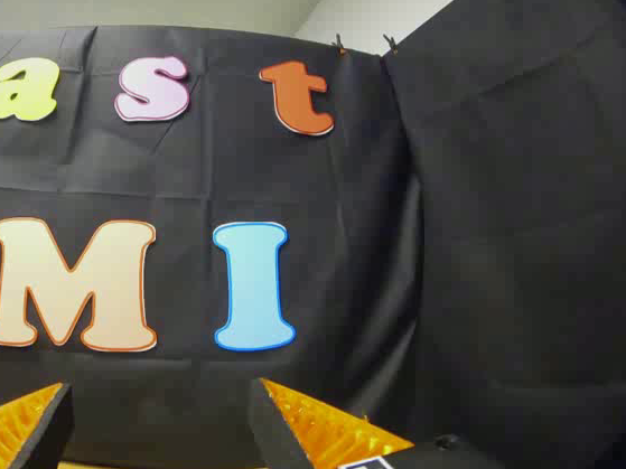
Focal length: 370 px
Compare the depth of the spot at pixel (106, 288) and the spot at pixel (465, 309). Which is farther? The spot at pixel (465, 309).
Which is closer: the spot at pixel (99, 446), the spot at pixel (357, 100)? The spot at pixel (99, 446).
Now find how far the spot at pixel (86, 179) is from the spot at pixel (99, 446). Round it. 27 in.
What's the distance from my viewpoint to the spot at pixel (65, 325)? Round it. 22 in.
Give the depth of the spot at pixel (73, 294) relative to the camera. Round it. 23 in.
